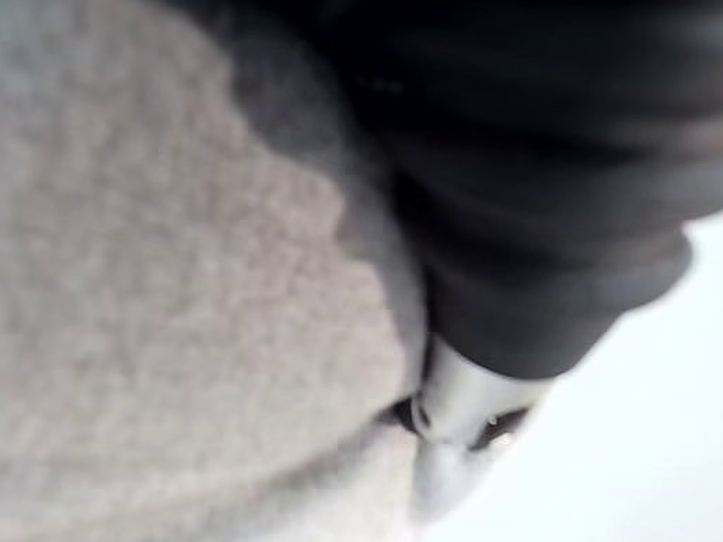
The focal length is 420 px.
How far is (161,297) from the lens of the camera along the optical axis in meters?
0.07

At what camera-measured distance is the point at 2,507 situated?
0.183ft

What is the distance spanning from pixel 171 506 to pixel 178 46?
79 millimetres

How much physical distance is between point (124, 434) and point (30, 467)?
0.01 metres

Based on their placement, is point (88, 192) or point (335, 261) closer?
point (88, 192)

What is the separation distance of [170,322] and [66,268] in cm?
2.2

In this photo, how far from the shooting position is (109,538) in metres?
0.07

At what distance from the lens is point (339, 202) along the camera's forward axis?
0.266ft

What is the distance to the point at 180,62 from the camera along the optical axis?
0.06 m

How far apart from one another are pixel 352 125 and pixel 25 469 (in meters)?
0.07

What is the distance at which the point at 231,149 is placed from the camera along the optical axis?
69mm

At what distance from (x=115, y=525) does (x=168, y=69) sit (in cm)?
7.3

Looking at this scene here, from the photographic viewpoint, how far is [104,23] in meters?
0.06

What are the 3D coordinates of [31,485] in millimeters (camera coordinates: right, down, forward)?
(-48, 31, 58)

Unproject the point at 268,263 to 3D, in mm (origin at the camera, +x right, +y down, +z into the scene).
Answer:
(-17, -1, 79)

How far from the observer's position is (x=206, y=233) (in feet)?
0.23

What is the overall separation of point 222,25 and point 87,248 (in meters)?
0.04

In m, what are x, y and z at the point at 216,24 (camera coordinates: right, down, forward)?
(-0.021, -0.036, 0.064)

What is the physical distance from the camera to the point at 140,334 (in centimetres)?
7.2

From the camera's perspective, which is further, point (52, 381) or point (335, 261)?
point (335, 261)
